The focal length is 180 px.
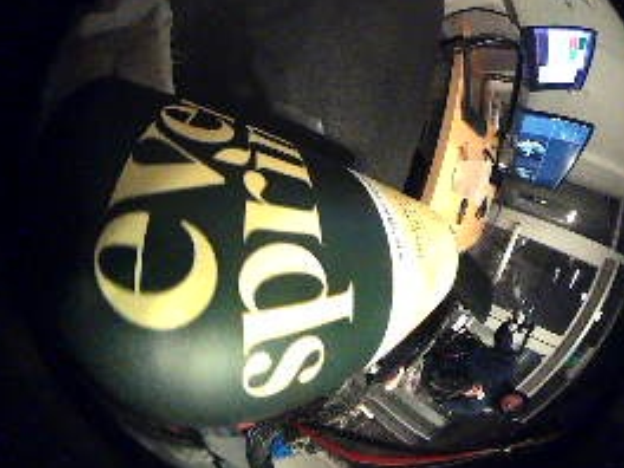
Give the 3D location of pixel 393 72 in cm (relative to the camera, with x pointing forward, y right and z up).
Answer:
(13.0, 8.7, 18.2)

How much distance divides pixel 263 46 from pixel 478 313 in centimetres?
83.7

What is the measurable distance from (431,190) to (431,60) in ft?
0.83

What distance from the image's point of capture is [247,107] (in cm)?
10.7

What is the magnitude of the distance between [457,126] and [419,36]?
241 mm

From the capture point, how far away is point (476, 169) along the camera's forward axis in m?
0.27

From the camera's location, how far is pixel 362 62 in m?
0.12

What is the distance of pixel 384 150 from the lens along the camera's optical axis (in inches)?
6.92

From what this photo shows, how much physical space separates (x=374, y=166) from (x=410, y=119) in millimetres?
89

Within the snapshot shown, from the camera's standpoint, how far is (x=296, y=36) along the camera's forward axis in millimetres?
86

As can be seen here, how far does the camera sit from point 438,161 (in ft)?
0.94

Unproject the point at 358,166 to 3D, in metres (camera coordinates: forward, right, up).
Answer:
(0.171, 0.048, 0.070)

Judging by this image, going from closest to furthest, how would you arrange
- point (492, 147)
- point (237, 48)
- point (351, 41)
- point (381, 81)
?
point (237, 48) → point (351, 41) → point (381, 81) → point (492, 147)

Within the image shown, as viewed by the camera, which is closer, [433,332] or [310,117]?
[310,117]

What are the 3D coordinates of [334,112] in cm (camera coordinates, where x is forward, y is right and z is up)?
(13.3, 1.7, 10.9)

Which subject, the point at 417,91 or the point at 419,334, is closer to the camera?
the point at 417,91

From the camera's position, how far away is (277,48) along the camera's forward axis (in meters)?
0.09

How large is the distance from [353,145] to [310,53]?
0.10 meters

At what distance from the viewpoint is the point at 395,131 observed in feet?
0.56

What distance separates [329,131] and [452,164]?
14.08 inches

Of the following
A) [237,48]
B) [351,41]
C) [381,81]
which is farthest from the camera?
[381,81]

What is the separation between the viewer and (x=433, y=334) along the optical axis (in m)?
0.70

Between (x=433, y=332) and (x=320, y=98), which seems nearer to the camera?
(x=320, y=98)
